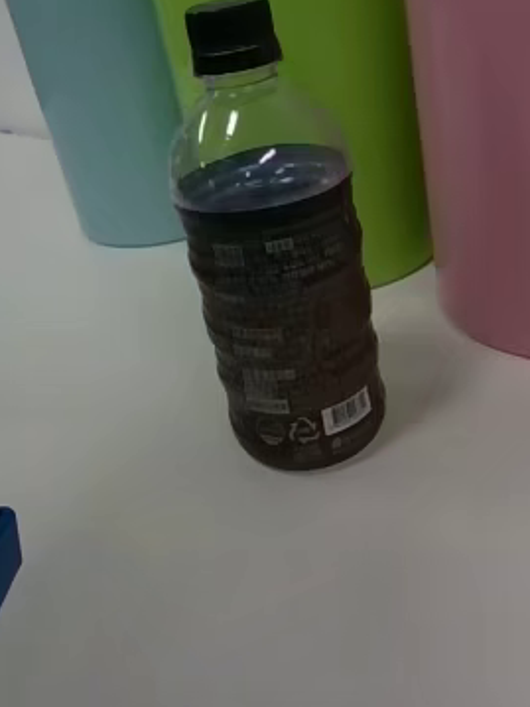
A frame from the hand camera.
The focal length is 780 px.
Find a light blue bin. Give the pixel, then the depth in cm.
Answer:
[81, 83], 48.9 cm
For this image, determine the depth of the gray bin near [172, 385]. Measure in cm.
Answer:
Gray bin not found
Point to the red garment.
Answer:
Red garment not found
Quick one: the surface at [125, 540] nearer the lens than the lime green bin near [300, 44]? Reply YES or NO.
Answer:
YES
